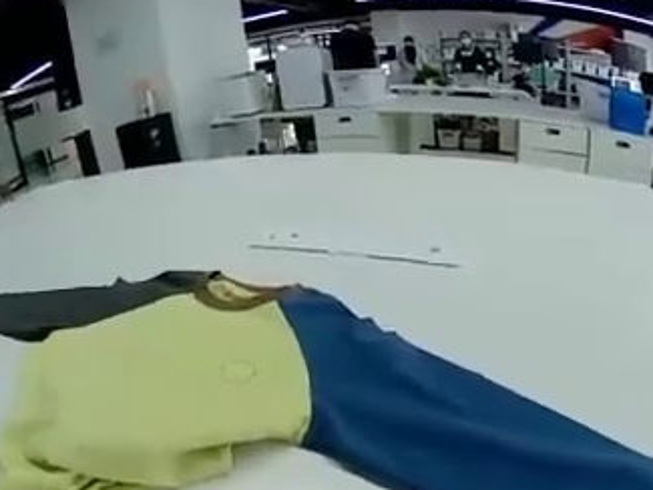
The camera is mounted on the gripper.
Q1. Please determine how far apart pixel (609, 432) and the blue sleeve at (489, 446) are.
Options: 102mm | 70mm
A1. 102mm

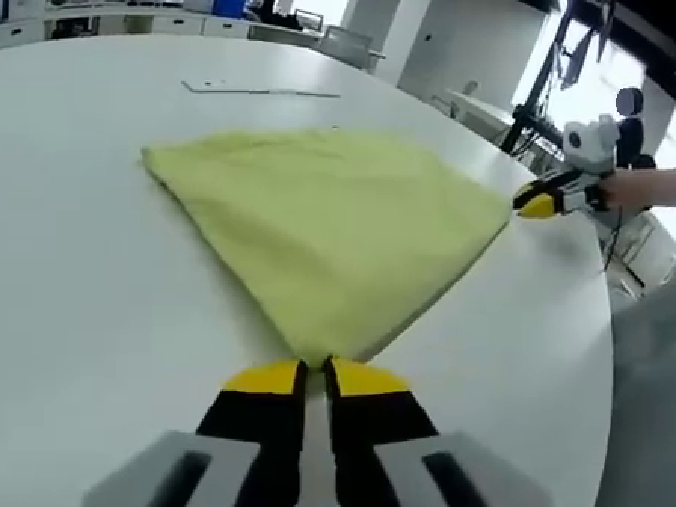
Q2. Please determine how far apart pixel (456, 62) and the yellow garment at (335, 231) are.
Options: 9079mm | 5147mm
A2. 5147mm

